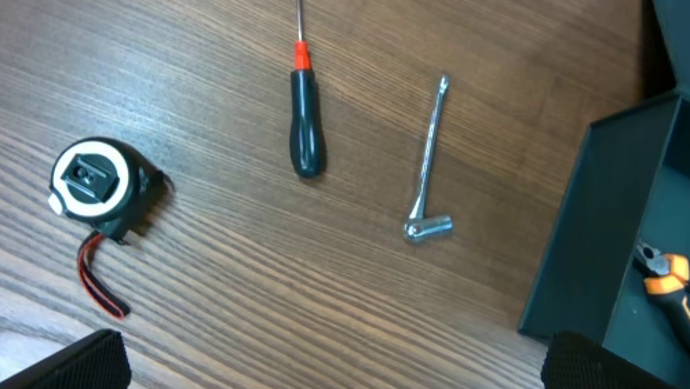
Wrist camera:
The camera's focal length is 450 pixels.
line length the tape measure at (98, 185) to the surface at (212, 348)	0.127 m
measured distance the surface at (668, 265) to the surface at (543, 280)	0.101 m
distant one of the tape measure at (98, 185), the surface at (543, 280)	the surface at (543, 280)
camera range to the surface at (668, 265)	0.341 m
closest to lens, the surface at (339, 377) or the surface at (665, 178)	the surface at (339, 377)
